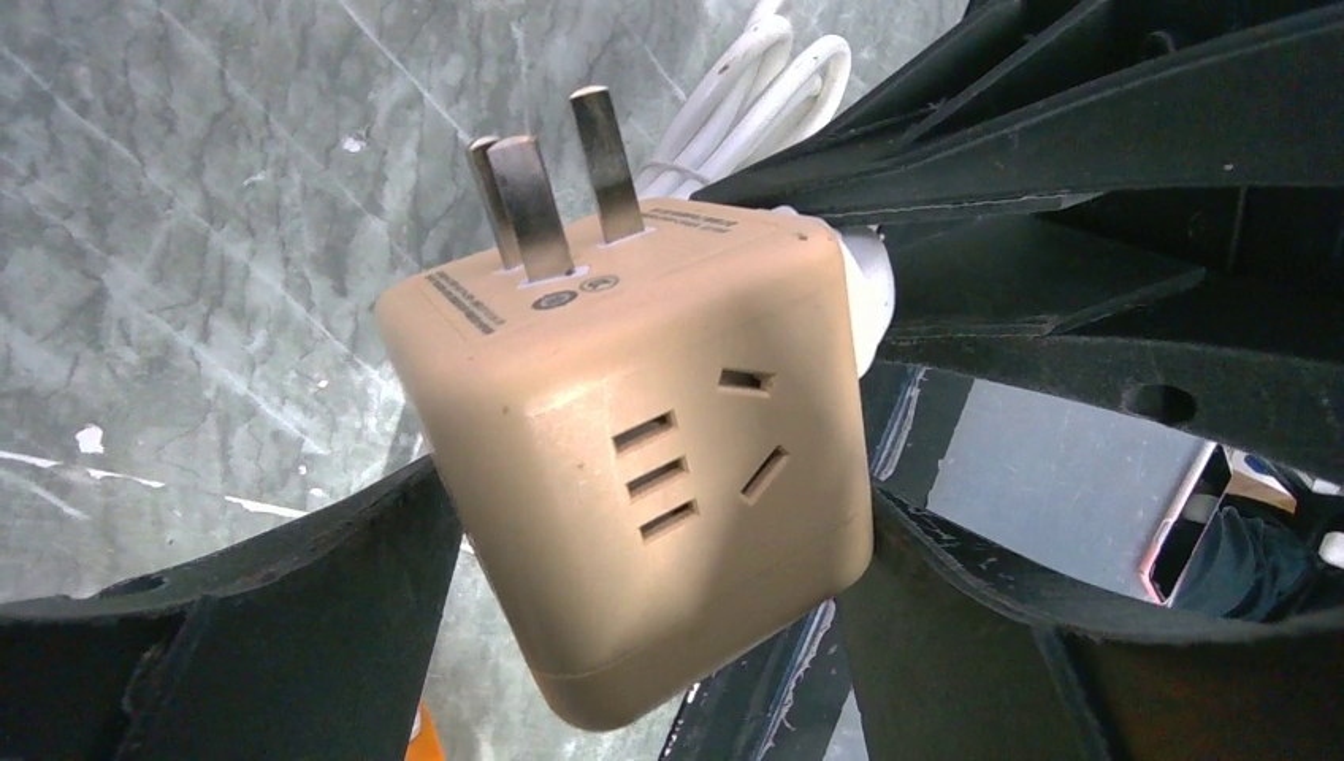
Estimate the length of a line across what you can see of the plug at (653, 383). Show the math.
Real size ≈ 5.3 cm
Opposite edges: (445, 482), (846, 292)
Apparent size = √((846 - 445)² + (482 - 292)²) = 444 px
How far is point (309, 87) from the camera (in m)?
0.20
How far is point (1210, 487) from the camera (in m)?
0.63
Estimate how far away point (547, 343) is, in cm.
7.3
